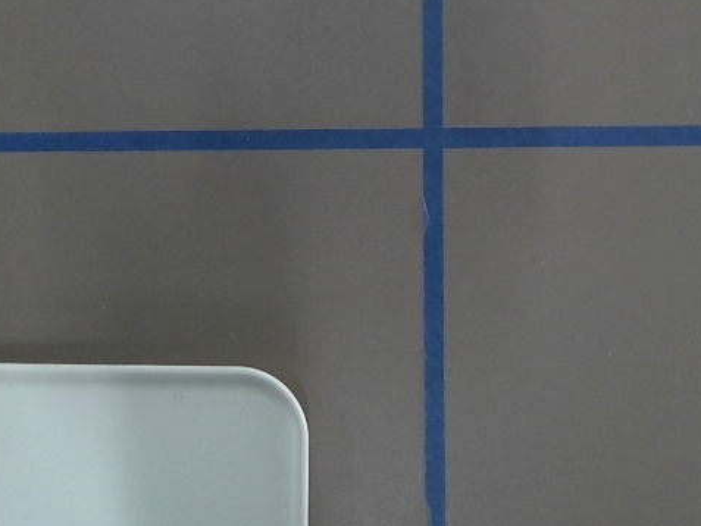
So how far away from us is the spot at column 24, row 492 in this picture (cm)? Round it. Don't use digits.
Thirty-four centimetres.
What's the distance from my viewpoint to the spot at column 663, row 249 (cm)? Round it. Don't use digits.
Thirty-four centimetres.
For this image, determine the depth of the spot at column 319, row 31. (Unit: cm) Round it. Don't use digits.
Thirty-four centimetres.
